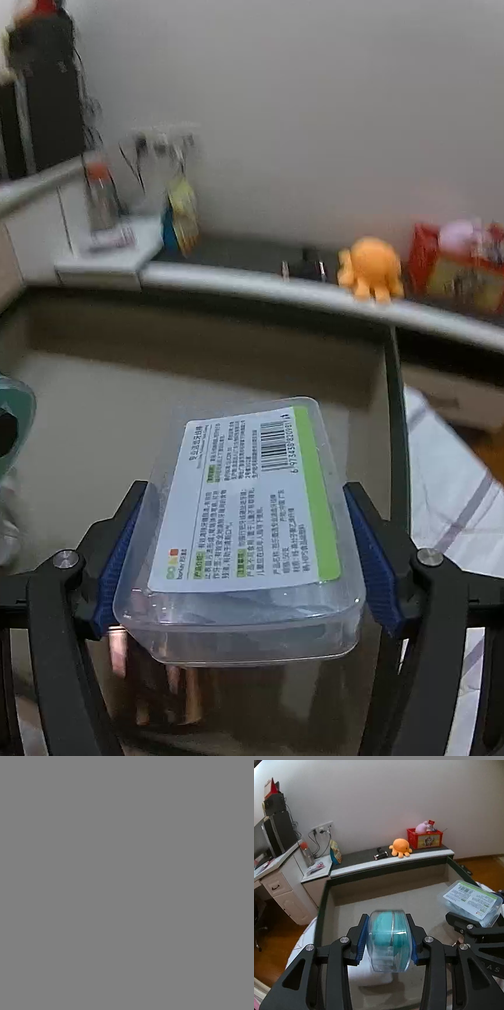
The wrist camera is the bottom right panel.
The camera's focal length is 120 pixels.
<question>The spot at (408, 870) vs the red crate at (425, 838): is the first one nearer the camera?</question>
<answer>Yes</answer>
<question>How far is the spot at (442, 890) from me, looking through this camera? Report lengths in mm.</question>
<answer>Seen from the camera, the spot at (442, 890) lies at a depth of 233 mm.</answer>
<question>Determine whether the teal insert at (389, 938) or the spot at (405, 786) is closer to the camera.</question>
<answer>In the comparison between the teal insert at (389, 938) and the spot at (405, 786), the closer to the camera is the teal insert at (389, 938).</answer>
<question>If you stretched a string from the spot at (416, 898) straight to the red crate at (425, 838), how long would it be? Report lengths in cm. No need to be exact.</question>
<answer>The distance from the spot at (416, 898) to the red crate at (425, 838) is 96 cm.</answer>
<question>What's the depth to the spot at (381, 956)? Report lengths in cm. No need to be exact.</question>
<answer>In camera coordinates, the spot at (381, 956) has a depth of 8 cm.</answer>
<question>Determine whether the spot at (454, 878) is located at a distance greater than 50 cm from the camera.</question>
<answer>No</answer>
